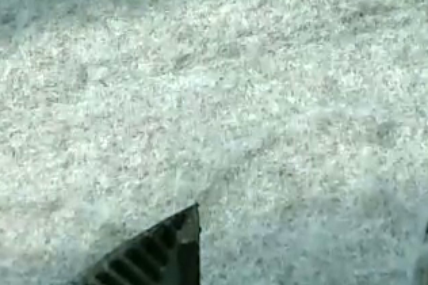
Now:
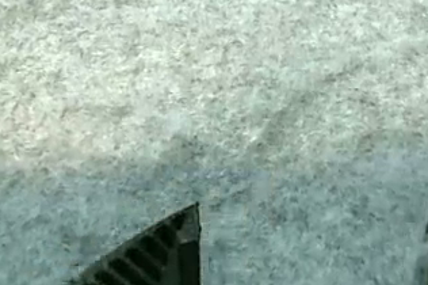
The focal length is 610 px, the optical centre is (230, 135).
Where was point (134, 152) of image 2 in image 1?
[65, 245]
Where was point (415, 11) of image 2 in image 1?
[325, 84]
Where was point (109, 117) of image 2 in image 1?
[39, 213]
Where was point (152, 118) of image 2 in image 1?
[81, 210]
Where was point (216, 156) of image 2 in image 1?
hidden
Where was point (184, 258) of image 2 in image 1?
on the gripper
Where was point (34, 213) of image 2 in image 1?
out of view
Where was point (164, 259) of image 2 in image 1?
on the gripper
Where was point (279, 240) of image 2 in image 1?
out of view
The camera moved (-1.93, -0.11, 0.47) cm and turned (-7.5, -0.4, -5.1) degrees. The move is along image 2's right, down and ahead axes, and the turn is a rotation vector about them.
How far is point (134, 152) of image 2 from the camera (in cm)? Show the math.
Same point in image 1: (65, 245)
Lens distortion: small
Without the rotation = (65, 245) rotated by (7.5, 0.4, 5.1) degrees = (66, 149)
Shift in x = 66 - 134 = -68 px
Pixels from centre = 66 - 230 = -164 px
Depth = (focal length · move right - pixels from centre · move ahead) / shift = (610 · (-1.93) - (-164) · 0.47) / (-68) = (-1177.3 - (-77.08)) / (-68) = -1100.22 / (-68) = 16.2 cm
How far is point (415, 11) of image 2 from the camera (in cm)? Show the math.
Same point in image 1: (325, 84)
Lens distortion: small
Without the rotation = (325, 84) rotated by (7.5, 0.4, 5.1) degrees = (339, 11)
Shift in x = 339 - 415 = -76 px
Pixels from centre = 339 - 230 = 109 px
Depth = (focal length · move right - pixels from centre · move ahead) / shift = (610 · (-1.93) - 109 · 0.47) / (-76) = (-1177.3 - 51.23) / (-76) = -1228.53 / (-76) = 16.2 cm
